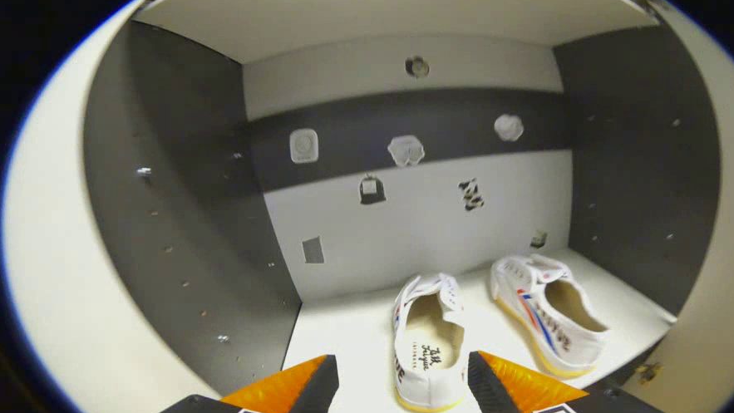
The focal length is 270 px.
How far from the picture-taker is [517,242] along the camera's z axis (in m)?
0.384

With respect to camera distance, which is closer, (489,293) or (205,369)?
(205,369)

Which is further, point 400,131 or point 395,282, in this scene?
point 395,282

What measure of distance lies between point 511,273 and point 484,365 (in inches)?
8.12

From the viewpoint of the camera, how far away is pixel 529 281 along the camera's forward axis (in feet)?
0.743

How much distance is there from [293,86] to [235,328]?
0.338 meters

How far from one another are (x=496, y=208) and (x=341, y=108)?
0.279 metres

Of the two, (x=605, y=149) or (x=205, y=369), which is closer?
(x=205, y=369)

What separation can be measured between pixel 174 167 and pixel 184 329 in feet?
0.435

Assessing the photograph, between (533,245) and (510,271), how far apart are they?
0.152 m

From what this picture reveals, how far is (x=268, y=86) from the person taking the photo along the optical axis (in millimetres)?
325

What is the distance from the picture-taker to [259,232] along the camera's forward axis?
0.316 meters

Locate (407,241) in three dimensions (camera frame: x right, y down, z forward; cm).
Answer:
(5.9, 5.7, 37.9)

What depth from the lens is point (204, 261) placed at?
7.26 inches

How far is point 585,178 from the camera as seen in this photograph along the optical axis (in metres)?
0.319

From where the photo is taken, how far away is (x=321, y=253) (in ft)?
1.245

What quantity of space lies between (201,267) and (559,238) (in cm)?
52.0

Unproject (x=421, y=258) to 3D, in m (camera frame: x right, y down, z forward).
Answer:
(0.082, 0.088, 0.386)

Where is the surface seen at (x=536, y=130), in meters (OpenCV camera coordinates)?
(0.258, -0.144, 0.341)

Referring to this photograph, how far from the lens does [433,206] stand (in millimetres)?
367

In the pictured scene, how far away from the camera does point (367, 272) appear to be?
1.276 ft
